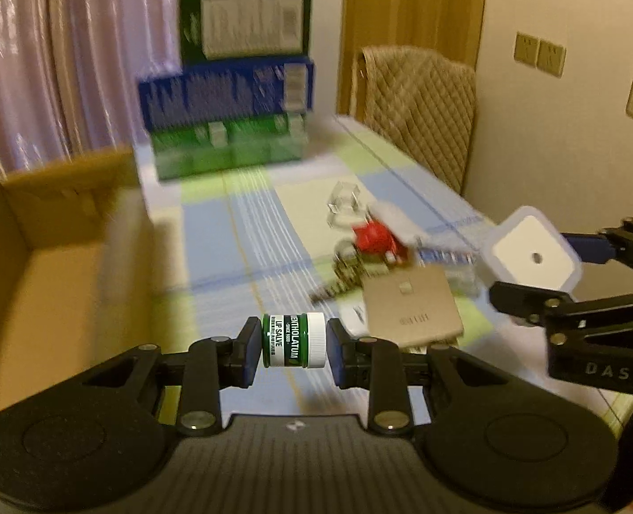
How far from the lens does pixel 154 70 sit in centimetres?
42.1

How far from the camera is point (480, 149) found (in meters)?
0.969

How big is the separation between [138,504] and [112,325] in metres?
0.189

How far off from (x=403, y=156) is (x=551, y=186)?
1.692ft

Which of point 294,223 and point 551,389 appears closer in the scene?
point 551,389

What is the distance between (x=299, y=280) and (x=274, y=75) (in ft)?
1.064

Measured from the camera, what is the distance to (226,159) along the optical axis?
20.85 inches

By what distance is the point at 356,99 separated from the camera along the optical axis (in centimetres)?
74.9

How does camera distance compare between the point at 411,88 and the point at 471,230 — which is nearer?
the point at 471,230

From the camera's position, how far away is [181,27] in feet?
1.185

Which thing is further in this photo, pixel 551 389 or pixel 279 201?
pixel 279 201

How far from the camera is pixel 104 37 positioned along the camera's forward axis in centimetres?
94.6

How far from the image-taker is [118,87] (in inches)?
44.82

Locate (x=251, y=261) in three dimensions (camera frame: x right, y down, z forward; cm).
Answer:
(-7.7, 0.5, 39.2)

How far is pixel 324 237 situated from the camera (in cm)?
43.5

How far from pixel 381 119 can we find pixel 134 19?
3.728 ft

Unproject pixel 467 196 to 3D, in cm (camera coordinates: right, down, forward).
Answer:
(54.0, -20.9, 108.4)

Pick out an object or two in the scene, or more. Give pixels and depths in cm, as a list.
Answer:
- gold TP-Link panel [409,306]: 30.5 cm
- quilted chair [418,109]: 79.1 cm
- open cardboard box [28,282]: 31.6 cm
- small green-and-white lip salve jar [293,341]: 13.7 cm
- red toy [374,238]: 38.1 cm
